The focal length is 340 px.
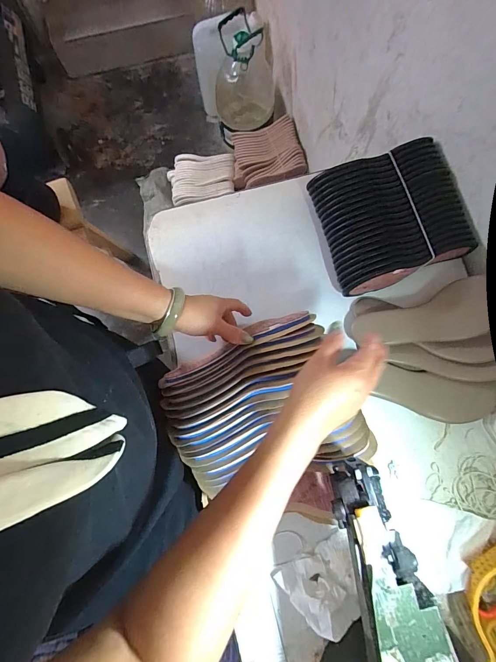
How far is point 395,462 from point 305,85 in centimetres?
111.8

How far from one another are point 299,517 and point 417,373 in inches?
11.42

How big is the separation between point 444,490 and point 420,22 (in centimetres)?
75.5

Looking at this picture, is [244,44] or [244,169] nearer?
[244,44]

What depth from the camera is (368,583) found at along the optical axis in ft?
1.130

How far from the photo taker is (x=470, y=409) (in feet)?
1.691

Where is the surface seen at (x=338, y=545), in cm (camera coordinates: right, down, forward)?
(13.5, 31.7, 50.1)

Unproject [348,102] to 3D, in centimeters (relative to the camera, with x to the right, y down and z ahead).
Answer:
(25.5, -57.8, 85.4)

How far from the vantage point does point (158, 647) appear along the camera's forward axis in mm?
237

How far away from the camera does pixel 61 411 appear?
186 millimetres

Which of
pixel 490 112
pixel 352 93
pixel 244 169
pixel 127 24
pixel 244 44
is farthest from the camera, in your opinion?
pixel 127 24

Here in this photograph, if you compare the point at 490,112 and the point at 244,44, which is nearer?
the point at 490,112

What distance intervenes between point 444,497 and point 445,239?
400 millimetres

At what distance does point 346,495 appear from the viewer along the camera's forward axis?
37.1cm

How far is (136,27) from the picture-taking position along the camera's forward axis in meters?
1.468

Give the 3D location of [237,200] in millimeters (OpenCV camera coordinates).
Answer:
(-19, -236, 611)

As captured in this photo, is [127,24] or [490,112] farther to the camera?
[127,24]

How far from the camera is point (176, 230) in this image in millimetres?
605

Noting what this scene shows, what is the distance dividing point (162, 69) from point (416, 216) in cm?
160.0

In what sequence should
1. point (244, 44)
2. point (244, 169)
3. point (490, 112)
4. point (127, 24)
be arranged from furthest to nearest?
1. point (127, 24)
2. point (244, 169)
3. point (244, 44)
4. point (490, 112)

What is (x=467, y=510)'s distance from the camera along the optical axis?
509mm

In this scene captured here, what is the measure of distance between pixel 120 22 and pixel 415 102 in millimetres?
1504

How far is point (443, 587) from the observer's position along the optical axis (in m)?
0.468
